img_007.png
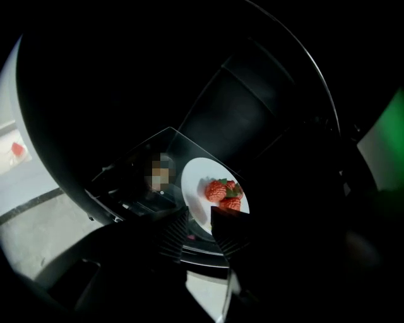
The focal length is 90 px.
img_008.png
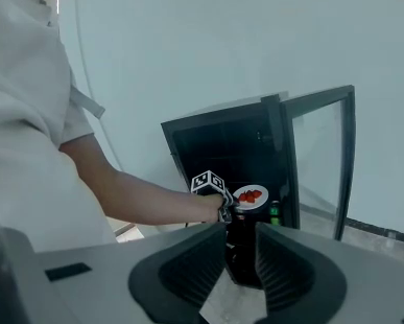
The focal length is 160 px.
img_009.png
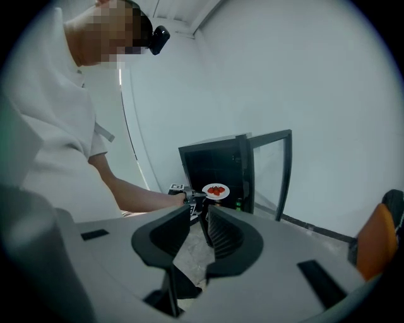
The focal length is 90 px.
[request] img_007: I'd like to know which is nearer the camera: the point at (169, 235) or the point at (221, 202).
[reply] point at (169, 235)
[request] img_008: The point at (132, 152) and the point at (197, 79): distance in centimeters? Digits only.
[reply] 58.7
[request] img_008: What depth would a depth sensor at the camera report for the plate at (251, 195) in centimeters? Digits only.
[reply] 60.4
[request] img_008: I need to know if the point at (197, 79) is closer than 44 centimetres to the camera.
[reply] no
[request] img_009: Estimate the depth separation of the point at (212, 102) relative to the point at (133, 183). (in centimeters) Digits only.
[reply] 16.3
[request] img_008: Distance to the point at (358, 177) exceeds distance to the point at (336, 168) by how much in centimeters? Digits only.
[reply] 13.8
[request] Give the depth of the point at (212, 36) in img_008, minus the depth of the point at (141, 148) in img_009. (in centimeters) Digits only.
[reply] 13.5
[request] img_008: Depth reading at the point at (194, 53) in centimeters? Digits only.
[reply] 89.7
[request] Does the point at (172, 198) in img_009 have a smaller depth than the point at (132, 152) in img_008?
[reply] yes
